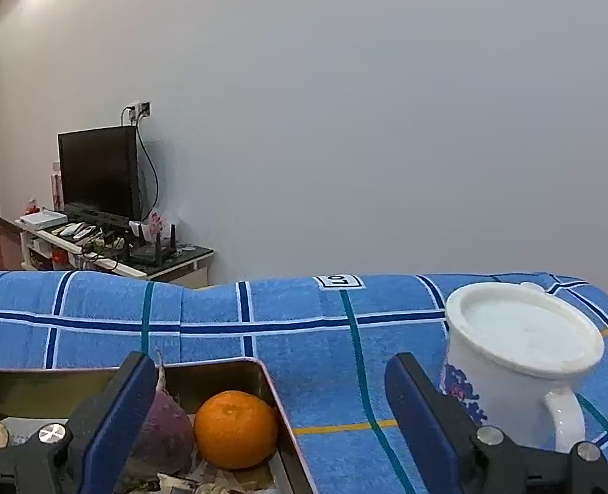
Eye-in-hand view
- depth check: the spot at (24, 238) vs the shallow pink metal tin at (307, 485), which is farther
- the spot at (24, 238)
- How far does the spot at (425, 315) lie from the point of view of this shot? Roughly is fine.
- 29 centimetres
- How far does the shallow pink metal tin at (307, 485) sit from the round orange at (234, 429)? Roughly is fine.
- 6 centimetres
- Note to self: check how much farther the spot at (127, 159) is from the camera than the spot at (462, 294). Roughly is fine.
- 134 centimetres
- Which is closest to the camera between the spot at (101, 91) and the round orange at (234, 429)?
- the round orange at (234, 429)
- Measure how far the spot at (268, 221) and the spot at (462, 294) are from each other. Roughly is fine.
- 123 centimetres
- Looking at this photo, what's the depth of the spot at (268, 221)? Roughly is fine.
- 141 centimetres
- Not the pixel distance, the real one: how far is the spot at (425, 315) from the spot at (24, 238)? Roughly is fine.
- 264 centimetres
